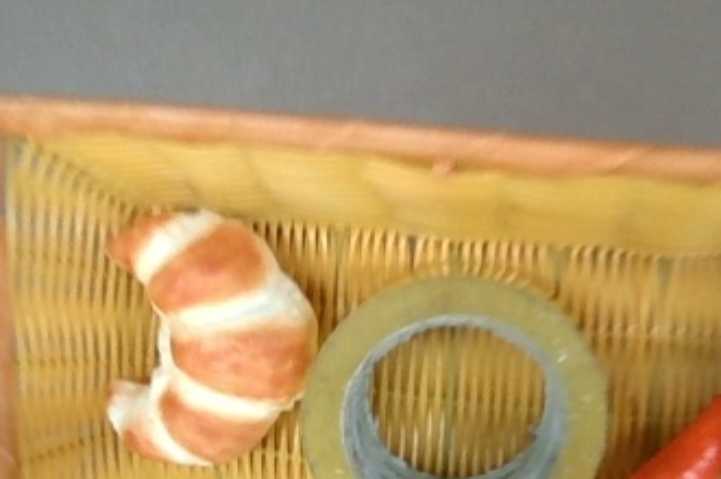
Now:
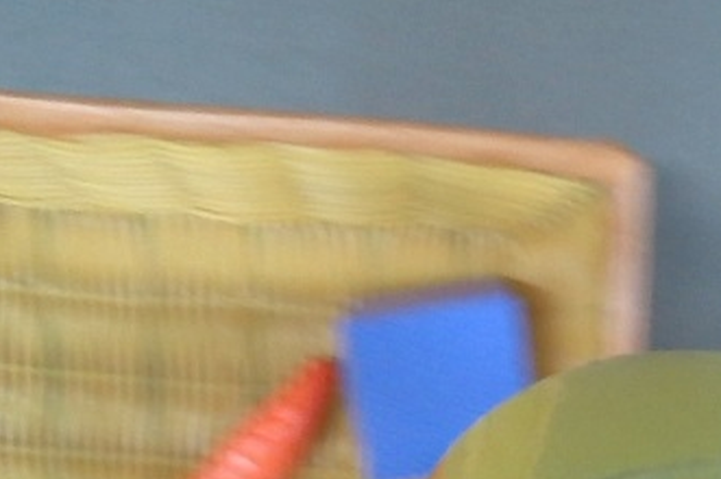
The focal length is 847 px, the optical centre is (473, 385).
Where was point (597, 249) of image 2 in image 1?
out of view
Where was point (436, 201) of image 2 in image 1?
out of view
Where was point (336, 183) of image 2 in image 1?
out of view
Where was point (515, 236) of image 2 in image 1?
out of view
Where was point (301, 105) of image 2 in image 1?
out of view
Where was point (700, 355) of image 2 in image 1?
out of view
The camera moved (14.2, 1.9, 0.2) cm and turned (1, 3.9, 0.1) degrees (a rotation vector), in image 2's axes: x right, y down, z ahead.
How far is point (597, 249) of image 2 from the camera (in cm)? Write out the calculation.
In image 1: out of view, so can't triangulate
Estimated depth ≈ 29.5 cm
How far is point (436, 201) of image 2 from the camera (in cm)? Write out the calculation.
In image 1: out of view, so can't triangulate
Estimated depth ≈ 31.2 cm
